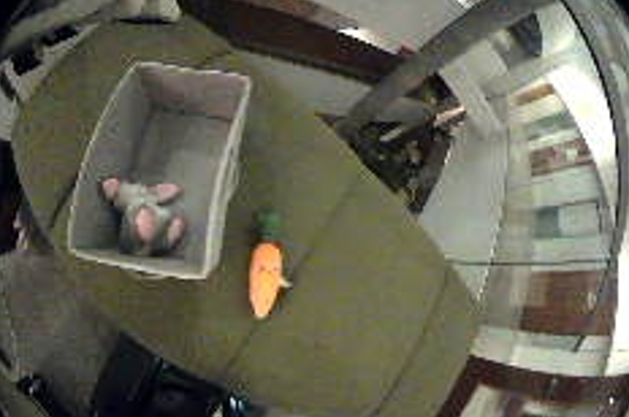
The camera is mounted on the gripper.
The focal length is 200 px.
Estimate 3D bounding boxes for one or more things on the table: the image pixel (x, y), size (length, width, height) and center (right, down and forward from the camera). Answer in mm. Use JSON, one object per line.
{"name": "orange carrot toy", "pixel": [267, 277], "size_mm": [222, 77, 64], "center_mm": [-101, 119, 416]}

